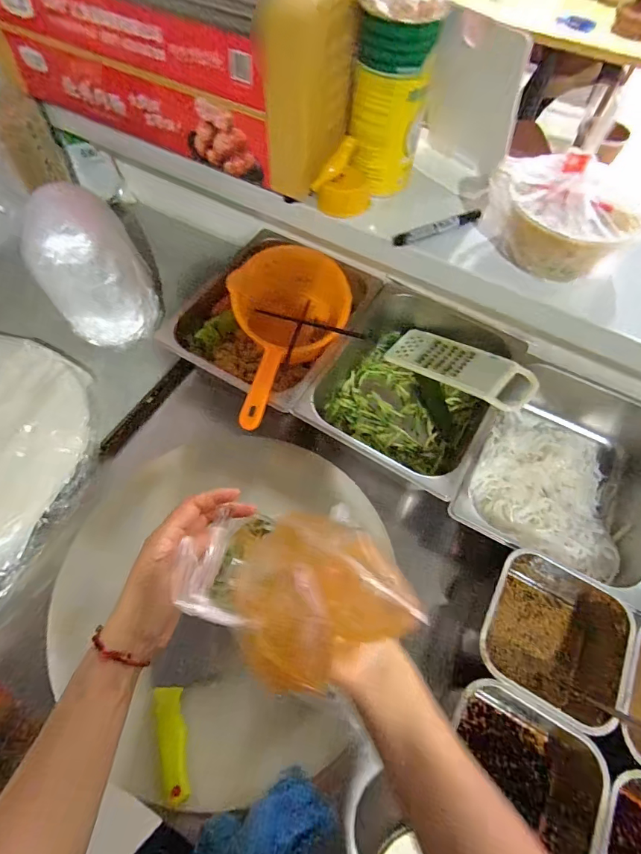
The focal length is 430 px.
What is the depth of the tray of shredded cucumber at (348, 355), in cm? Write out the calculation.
Opposite edges: (295, 401), (460, 482)
Physical size ≈ 30.7 cm
Apparent size = √((460 - 295)² + (482 - 401)²) = 184 px
Distance = focal length · physical size / apparent size = 430 · 30.7 / 184 = 71.7 cm
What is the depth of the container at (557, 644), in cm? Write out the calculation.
Opposite edges: (489, 606), (630, 677)
Physical size ≈ 19.3 cm
Apparent size = √((630 - 489)² + (677 - 606)²) = 158 px
Distance = focal length · physical size / apparent size = 430 · 19.3 / 158 = 52.5 cm
